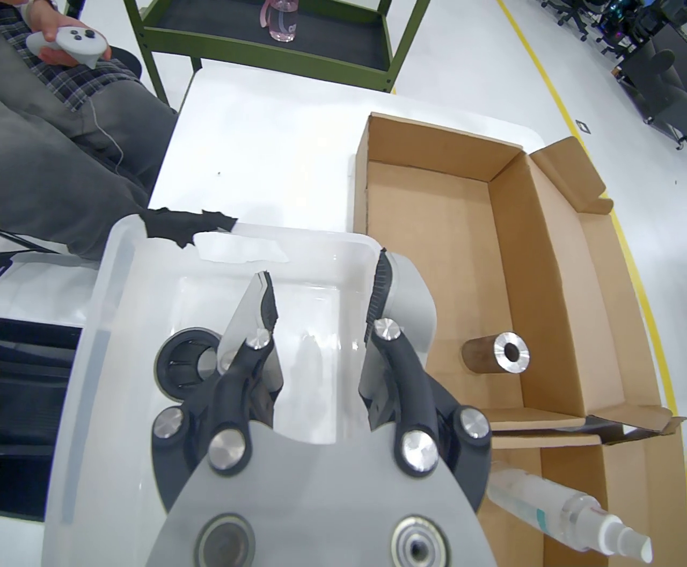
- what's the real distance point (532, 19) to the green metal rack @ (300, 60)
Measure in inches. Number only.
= 128.8
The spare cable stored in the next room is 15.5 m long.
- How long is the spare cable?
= The spare cable is 15.5 m long.
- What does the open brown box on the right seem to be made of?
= Brown cardboard
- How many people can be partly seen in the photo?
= One person can be partly seen.
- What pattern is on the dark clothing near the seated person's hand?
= It has a plaid pattern of crossing lines.
